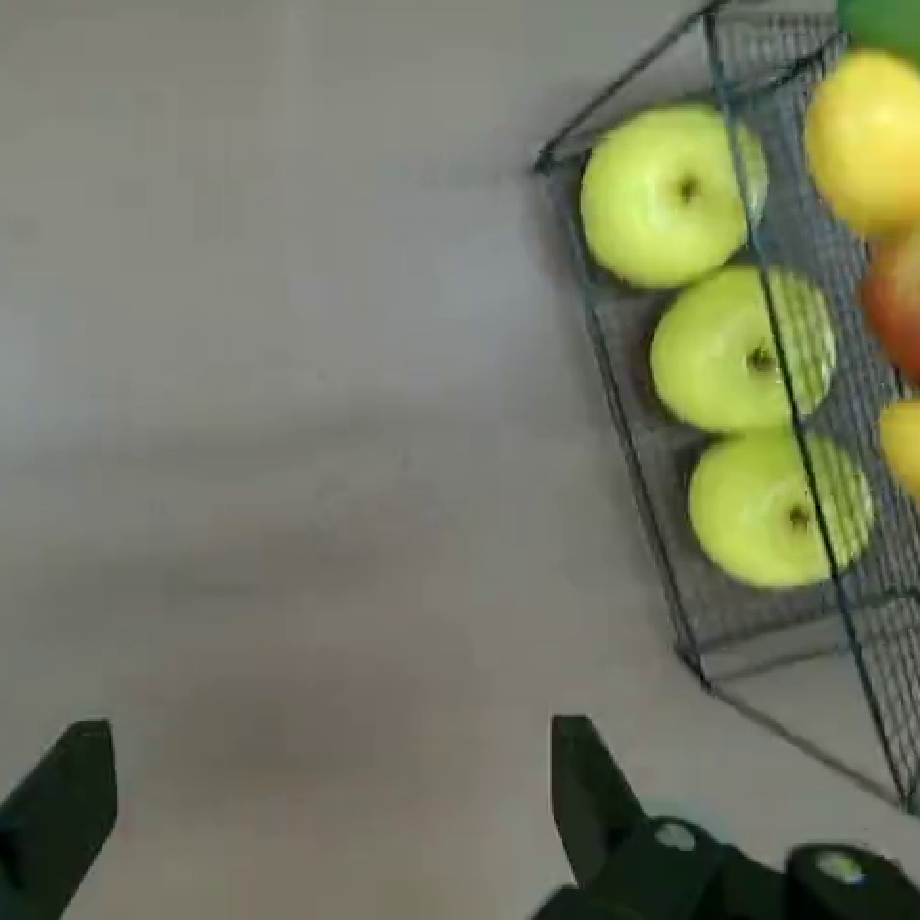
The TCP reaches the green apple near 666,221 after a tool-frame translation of 18 centimetres to the right, 17 centimetres up and 31 centimetres forward.
